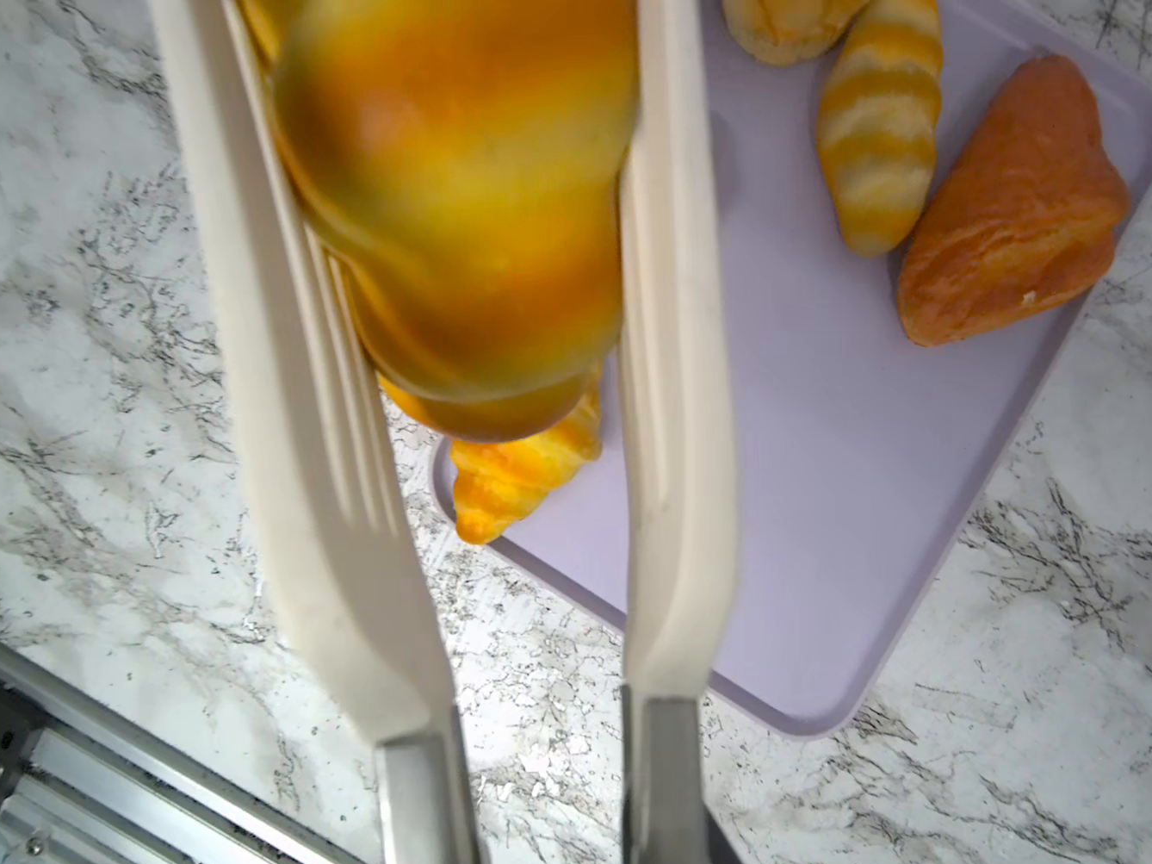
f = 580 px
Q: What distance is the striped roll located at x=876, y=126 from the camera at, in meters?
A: Around 0.287 metres.
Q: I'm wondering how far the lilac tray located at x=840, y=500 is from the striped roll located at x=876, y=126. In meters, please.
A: My estimate is 0.178 metres.
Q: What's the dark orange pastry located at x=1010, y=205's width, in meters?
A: Close to 0.095 metres.
